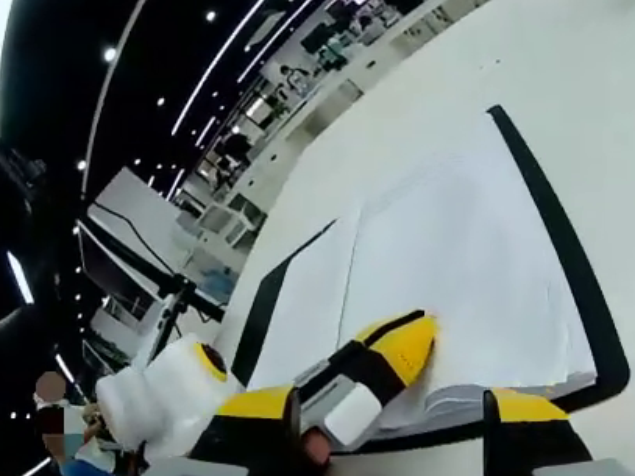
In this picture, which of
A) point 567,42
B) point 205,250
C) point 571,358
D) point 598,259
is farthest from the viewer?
point 205,250

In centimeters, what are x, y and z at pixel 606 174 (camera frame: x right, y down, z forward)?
(18.1, -4.5, 14.8)

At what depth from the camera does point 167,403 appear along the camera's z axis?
0.450 feet

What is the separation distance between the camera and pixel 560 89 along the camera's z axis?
0.231m

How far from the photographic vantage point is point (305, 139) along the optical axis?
289.4 centimetres

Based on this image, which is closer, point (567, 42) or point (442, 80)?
point (567, 42)

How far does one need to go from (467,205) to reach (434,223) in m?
0.032

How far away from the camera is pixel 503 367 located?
0.132 meters

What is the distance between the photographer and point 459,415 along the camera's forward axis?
140 mm

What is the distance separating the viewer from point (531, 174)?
20.5 centimetres

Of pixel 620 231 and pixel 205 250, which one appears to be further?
pixel 205 250

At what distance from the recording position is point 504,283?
163 mm

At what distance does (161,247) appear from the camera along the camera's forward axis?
4383mm

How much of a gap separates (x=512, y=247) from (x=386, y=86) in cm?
79.4

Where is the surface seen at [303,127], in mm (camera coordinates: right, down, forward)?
(-158, -1028, 2965)

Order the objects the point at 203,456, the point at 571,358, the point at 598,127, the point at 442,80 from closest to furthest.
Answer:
the point at 203,456
the point at 571,358
the point at 598,127
the point at 442,80

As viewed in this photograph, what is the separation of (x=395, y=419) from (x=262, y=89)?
6202mm

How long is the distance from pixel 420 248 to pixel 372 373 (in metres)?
0.126

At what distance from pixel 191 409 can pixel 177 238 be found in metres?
4.839

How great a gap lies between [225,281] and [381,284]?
3.971 metres

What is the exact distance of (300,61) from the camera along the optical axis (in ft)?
18.846

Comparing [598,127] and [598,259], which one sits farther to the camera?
[598,127]

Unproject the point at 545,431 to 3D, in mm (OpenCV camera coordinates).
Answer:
(60, 54, 63)
